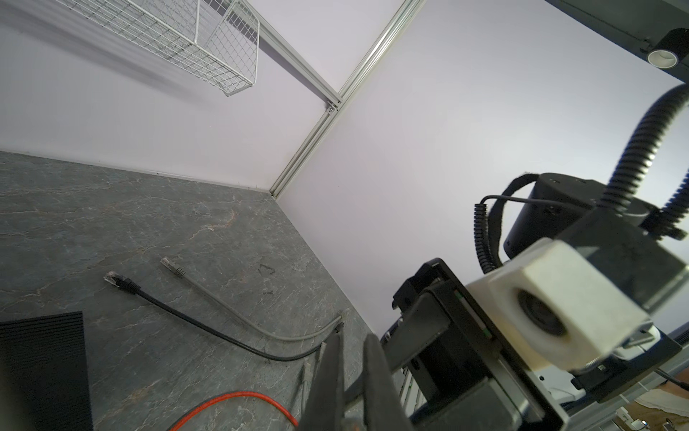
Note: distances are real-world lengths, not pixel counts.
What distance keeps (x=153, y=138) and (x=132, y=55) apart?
0.16 metres

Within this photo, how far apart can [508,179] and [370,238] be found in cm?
42.4

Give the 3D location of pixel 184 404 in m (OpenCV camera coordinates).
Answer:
(-0.207, 0.226, 0.304)

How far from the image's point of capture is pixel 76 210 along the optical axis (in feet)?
1.25

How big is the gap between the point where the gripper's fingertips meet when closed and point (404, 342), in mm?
51

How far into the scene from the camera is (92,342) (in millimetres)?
287

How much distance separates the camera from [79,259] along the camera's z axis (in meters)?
0.34

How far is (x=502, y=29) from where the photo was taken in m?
0.68

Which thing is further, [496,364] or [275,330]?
[275,330]

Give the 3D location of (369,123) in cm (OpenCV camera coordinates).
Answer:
(7.1, -28.1, 82.0)

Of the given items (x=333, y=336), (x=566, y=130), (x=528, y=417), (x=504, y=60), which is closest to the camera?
(x=333, y=336)

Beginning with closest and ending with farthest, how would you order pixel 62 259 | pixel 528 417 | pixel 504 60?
pixel 528 417 → pixel 62 259 → pixel 504 60

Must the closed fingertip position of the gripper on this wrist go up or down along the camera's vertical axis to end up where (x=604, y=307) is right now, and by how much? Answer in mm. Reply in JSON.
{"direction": "up", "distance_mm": 24}

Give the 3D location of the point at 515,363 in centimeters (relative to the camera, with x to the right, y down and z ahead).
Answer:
(9.2, 7.8, 13.3)

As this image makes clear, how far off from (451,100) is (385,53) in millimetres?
273

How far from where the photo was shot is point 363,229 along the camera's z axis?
812 millimetres

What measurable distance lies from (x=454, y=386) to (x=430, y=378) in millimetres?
18

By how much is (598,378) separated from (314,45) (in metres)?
0.83

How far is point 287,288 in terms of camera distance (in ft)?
1.93

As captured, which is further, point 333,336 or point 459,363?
point 459,363

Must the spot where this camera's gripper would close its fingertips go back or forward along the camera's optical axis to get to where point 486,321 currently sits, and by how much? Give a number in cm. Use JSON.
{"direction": "forward", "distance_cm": 5.1}

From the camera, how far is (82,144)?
1.474 feet

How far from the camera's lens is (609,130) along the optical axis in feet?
1.92

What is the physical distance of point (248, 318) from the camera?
455 millimetres

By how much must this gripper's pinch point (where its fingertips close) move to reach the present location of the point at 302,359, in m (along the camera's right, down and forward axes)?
(-0.090, 0.217, 0.378)

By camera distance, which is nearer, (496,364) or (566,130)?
(496,364)

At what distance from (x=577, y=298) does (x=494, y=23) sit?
879mm
